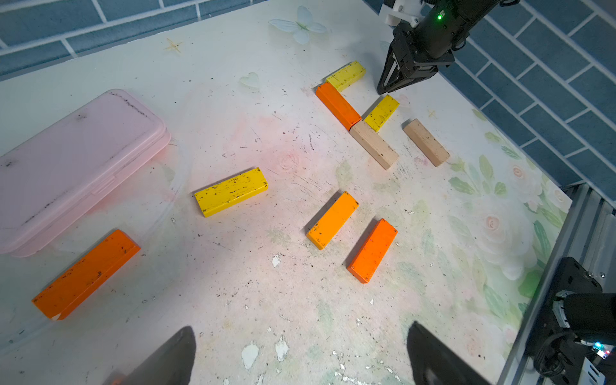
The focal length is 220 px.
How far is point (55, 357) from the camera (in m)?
0.20
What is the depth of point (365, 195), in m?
0.33
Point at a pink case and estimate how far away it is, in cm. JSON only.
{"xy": [65, 169], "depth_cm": 23.1}
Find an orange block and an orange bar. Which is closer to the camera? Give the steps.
Orange block: pixel (69, 290), depth ≈ 21.2 cm
Orange bar: pixel (328, 94), depth ≈ 36.5 cm
Compare the depths: 21.2 < 36.5
Answer: orange block
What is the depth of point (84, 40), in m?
0.33
